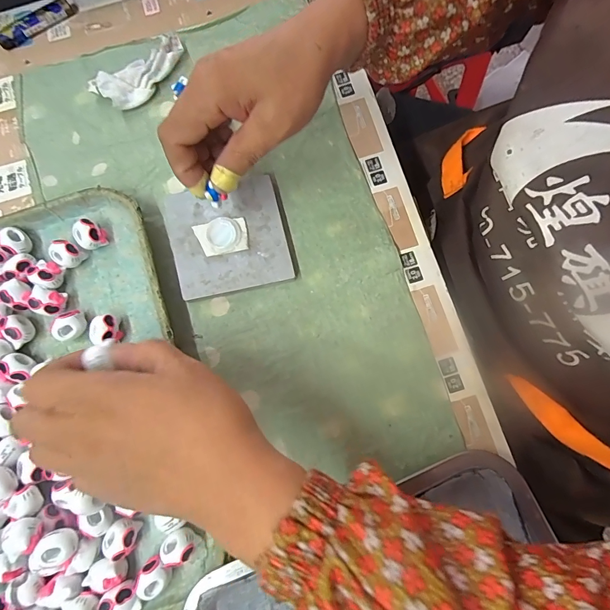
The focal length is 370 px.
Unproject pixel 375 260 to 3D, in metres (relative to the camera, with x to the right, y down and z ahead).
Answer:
(0.061, -0.038, 0.316)

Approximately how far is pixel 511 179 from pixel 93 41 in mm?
416

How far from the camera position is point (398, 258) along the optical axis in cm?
31.7

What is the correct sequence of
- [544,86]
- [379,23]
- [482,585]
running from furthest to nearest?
1. [379,23]
2. [544,86]
3. [482,585]

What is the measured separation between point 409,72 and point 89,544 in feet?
1.412

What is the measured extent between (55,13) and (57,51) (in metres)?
0.038

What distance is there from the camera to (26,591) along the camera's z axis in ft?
0.845

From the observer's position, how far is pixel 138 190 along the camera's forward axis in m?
0.338

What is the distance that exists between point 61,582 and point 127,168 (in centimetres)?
33.4

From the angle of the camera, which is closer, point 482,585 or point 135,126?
point 482,585

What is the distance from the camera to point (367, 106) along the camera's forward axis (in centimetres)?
34.9

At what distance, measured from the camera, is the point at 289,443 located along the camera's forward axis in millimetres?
293

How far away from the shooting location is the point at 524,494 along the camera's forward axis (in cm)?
26.1

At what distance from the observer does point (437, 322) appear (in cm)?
30.9

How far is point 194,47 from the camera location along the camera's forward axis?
1.205 feet

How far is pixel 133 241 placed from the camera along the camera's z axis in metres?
0.322

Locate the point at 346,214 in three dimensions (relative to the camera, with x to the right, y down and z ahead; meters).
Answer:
(0.037, -0.081, 0.329)

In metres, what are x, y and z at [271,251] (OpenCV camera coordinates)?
(-0.029, -0.046, 0.316)

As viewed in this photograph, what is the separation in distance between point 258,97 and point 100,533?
321 mm

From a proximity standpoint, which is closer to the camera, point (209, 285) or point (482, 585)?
point (482, 585)

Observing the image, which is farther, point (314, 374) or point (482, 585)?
point (314, 374)

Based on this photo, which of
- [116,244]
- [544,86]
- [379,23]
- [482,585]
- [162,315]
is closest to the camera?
[482,585]

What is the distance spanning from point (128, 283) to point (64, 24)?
0.947 ft
